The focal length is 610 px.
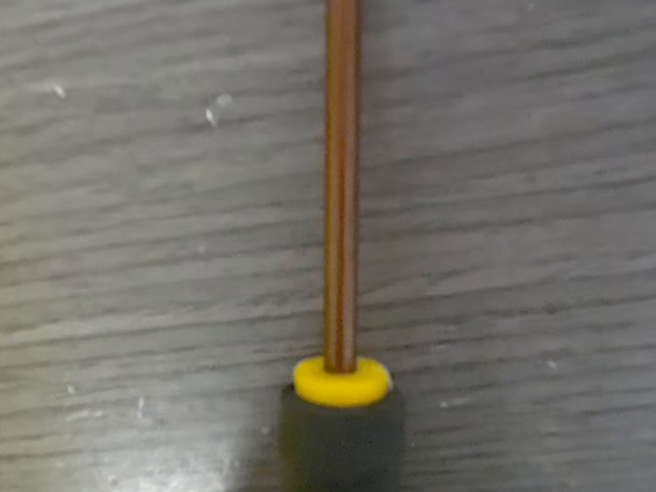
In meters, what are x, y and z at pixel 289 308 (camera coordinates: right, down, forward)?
(-0.006, 0.009, 0.092)

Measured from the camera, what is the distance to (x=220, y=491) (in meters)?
0.10

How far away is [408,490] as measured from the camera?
9.5 centimetres

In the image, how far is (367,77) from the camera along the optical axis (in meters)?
0.09

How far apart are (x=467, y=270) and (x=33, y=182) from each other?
6.5 cm

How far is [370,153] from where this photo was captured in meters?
0.09

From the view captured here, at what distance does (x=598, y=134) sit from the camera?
0.271ft

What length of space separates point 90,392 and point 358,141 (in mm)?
57

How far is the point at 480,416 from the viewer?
3.60 inches

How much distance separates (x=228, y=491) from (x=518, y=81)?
0.07m

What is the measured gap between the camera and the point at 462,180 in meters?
0.09

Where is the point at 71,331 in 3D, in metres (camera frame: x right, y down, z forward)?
(-0.040, 0.013, 0.096)

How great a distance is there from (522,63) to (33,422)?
0.09 metres

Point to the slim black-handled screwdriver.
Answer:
[336, 487]

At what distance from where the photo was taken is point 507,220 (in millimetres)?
86
